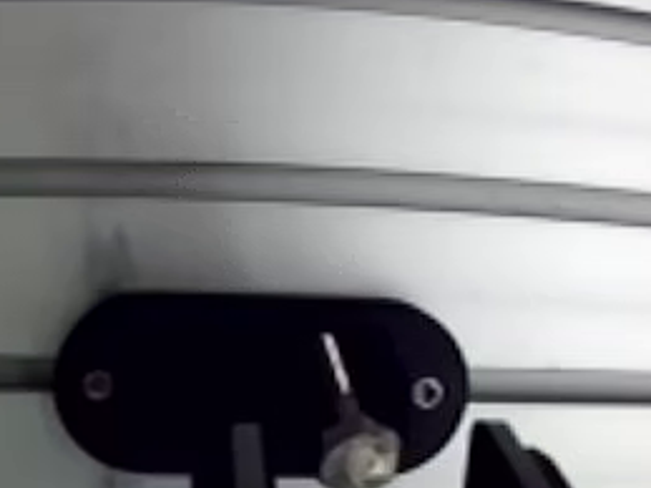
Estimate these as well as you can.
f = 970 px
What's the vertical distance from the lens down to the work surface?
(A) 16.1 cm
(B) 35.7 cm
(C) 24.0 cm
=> (C)
